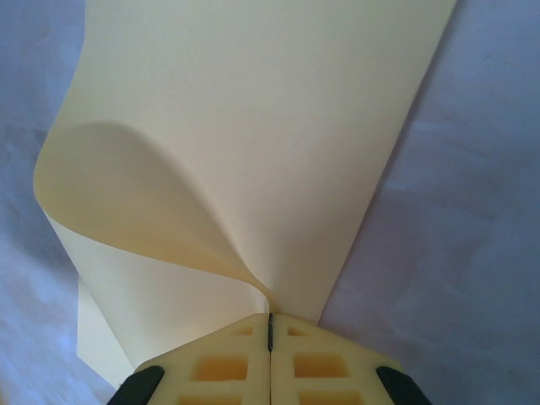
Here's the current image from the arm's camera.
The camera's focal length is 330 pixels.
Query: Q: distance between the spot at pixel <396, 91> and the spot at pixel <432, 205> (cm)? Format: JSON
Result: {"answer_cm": 2.4}
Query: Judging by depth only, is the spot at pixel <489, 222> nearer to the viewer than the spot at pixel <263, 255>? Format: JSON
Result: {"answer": true}
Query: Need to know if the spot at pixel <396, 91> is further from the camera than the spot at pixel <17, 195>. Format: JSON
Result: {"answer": false}
